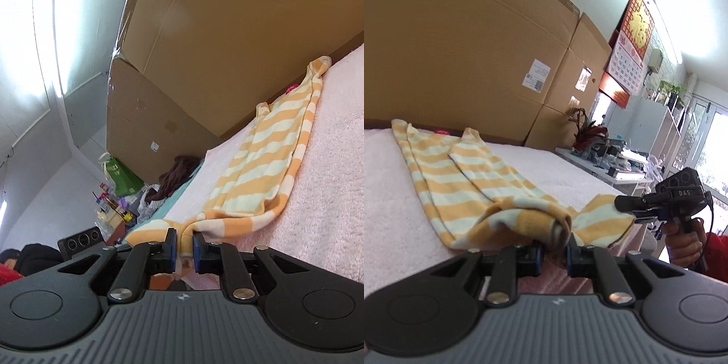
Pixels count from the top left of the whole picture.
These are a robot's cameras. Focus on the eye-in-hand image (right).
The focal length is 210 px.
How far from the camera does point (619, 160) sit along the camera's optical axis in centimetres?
82.8

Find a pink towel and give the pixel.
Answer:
(371, 210)

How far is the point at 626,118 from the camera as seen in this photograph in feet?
3.989

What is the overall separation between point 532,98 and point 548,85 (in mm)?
74

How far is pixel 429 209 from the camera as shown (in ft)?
0.637

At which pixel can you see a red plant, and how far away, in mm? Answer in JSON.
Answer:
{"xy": [590, 134], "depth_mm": 793}

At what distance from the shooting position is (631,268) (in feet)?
0.269

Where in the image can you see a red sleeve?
[727,252]

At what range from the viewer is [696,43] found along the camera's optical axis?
3.906ft

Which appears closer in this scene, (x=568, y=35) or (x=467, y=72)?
(x=467, y=72)

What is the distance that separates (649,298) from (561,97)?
0.737 meters

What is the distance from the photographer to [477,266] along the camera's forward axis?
8.4 centimetres

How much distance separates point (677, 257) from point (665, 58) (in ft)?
5.322

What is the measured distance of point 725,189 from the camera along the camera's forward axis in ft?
5.674

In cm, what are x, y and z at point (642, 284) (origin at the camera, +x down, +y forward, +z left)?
(4.1, 7.1, -3.8)

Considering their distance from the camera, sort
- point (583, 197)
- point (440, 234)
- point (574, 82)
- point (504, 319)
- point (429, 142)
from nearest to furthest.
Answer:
point (504, 319) → point (440, 234) → point (429, 142) → point (583, 197) → point (574, 82)

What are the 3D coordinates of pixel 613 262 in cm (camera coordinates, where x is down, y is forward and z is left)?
(3.6, 8.4, -3.0)

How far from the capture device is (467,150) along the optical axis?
359 millimetres

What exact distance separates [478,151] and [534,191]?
0.139 metres

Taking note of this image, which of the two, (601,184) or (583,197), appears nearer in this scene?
(583,197)
